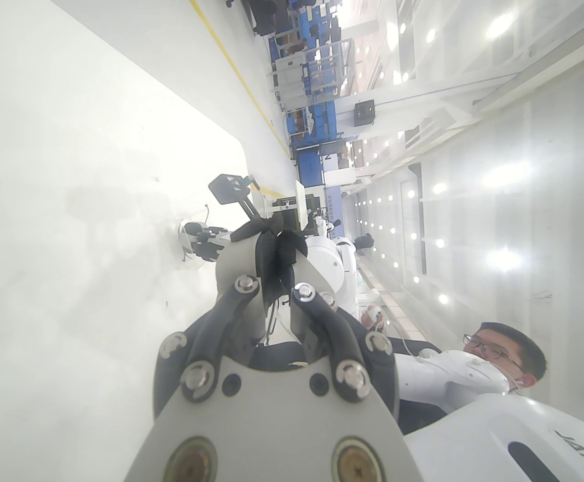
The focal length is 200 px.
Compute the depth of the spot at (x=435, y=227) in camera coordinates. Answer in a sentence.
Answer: The z-distance from the camera to the spot at (x=435, y=227) is 4.87 m.
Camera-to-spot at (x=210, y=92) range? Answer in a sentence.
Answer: From the viewpoint of this photo, the spot at (x=210, y=92) is 2.00 m away.
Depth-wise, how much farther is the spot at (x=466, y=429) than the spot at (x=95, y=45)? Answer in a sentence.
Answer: Compared with the spot at (x=95, y=45), the spot at (x=466, y=429) is farther from the lens by 0.04 m.
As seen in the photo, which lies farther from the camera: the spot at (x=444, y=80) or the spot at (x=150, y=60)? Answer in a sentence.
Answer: Looking at the spot at (x=444, y=80) and the spot at (x=150, y=60), the one further back is the spot at (x=444, y=80).
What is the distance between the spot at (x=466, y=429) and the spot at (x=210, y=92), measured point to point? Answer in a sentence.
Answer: Measured point to point, the spot at (x=466, y=429) and the spot at (x=210, y=92) are 2.61 m apart.
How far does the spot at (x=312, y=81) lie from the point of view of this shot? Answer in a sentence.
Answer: The distance between the lens and the spot at (x=312, y=81) is 4.40 m.
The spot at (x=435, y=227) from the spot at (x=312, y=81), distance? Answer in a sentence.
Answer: The spot at (x=435, y=227) and the spot at (x=312, y=81) sit about 4.36 m from each other.
